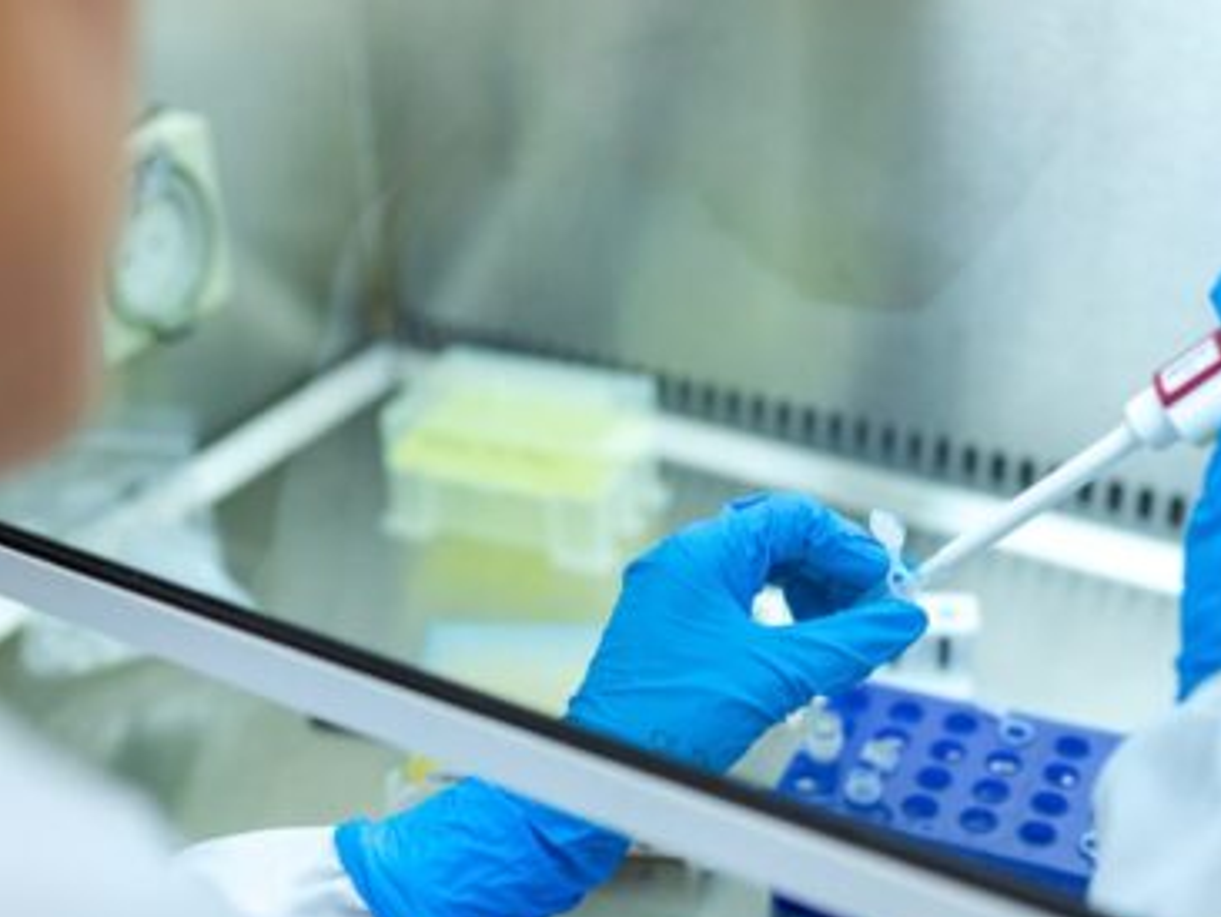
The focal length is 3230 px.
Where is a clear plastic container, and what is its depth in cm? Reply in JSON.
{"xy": [526, 460], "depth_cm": 132.7}
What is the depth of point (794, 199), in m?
1.26
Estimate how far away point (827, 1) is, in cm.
121.0
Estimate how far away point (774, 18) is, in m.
1.23
